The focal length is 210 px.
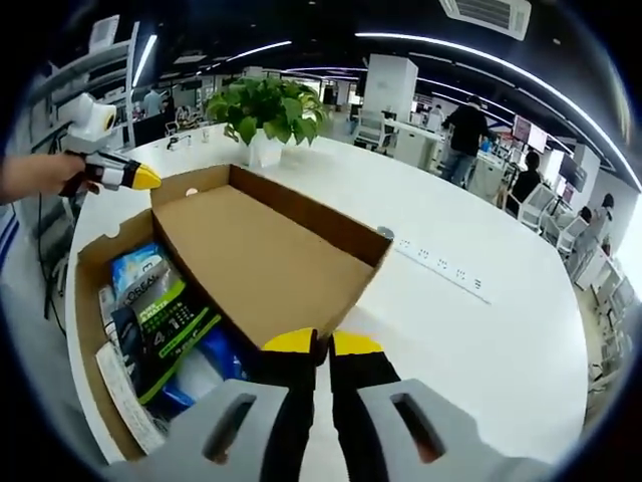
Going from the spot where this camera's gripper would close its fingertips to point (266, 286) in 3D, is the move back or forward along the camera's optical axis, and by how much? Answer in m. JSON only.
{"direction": "forward", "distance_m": 0.046}

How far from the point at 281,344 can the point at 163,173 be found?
0.78m

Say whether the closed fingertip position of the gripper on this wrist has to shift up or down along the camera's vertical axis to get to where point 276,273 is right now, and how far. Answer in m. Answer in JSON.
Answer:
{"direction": "up", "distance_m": 0.022}

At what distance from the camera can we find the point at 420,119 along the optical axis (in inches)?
172.90

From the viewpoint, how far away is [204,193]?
0.29 metres

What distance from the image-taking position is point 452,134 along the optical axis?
76.76 inches

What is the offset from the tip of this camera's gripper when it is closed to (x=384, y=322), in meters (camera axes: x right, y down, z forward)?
(0.069, 0.054, 0.119)

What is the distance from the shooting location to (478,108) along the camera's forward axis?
62.53 inches

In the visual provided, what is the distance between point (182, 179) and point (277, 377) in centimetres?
31.5

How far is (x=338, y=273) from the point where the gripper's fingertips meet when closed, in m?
0.08

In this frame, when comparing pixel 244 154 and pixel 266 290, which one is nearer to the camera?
pixel 266 290

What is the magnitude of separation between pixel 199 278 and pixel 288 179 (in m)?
0.44

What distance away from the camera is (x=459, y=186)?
2278 mm

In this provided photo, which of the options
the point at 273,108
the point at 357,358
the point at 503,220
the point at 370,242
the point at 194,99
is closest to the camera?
the point at 357,358

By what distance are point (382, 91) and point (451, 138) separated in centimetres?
340.4

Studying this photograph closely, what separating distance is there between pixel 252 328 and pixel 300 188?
1.404 feet

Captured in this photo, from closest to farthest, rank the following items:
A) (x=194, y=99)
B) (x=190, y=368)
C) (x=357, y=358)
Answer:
(x=357, y=358)
(x=190, y=368)
(x=194, y=99)

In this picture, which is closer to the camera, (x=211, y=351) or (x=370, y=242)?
(x=211, y=351)

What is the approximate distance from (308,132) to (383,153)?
2897 mm

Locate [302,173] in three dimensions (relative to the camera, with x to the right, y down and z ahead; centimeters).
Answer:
(-5.7, -19.0, 60.4)

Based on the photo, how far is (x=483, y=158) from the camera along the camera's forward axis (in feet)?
6.54

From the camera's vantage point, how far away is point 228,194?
0.30 m

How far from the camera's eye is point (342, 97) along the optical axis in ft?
17.36

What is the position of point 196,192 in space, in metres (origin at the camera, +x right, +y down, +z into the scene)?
(-0.201, -0.072, 0.291)

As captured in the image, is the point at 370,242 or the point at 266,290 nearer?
the point at 266,290

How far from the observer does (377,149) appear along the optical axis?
3.02m

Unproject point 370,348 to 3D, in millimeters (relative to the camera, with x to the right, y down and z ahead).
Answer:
(22, 51, 86)
